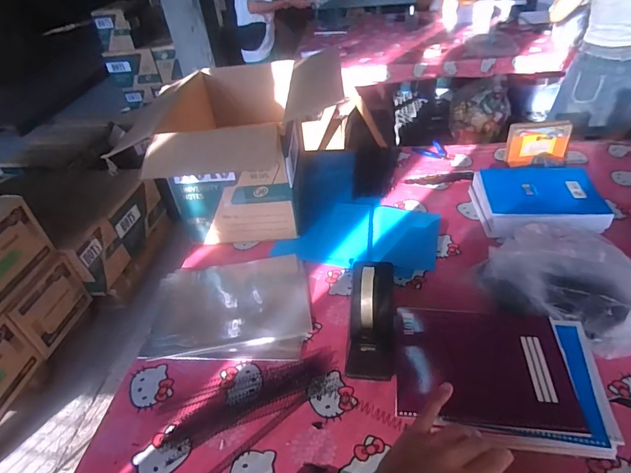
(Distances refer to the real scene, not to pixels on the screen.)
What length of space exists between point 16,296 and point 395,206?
1607mm

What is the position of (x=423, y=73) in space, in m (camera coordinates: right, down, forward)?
(0.576, -0.868, 2.156)

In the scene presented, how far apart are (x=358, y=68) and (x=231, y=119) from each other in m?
1.165

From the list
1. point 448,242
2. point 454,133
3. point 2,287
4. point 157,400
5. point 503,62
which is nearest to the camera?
point 157,400

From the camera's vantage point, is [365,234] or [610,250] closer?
[610,250]

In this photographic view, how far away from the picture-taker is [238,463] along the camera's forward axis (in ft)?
2.015

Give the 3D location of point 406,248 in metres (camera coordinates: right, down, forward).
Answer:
(0.216, 0.028, 0.957)

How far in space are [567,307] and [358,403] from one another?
0.405 meters

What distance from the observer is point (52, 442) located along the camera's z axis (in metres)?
1.616

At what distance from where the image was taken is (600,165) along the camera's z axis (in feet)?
3.824

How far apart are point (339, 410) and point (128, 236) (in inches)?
78.59

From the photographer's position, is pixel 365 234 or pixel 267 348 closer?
pixel 267 348

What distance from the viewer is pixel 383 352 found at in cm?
69.8

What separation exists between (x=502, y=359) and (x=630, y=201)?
68.9 cm

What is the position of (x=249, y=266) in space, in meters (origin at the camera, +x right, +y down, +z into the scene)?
(-0.159, 0.072, 0.987)

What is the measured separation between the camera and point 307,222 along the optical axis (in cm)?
104.4

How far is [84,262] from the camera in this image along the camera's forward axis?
199.1cm

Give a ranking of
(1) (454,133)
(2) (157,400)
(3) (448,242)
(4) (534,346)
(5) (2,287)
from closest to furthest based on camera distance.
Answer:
(4) (534,346) < (2) (157,400) < (3) (448,242) < (5) (2,287) < (1) (454,133)

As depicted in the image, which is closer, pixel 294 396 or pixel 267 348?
pixel 294 396

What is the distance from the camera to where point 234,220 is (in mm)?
997

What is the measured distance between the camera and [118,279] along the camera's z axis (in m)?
2.225

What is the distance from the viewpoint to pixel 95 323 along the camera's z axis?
2070mm

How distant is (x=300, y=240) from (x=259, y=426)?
0.464 metres
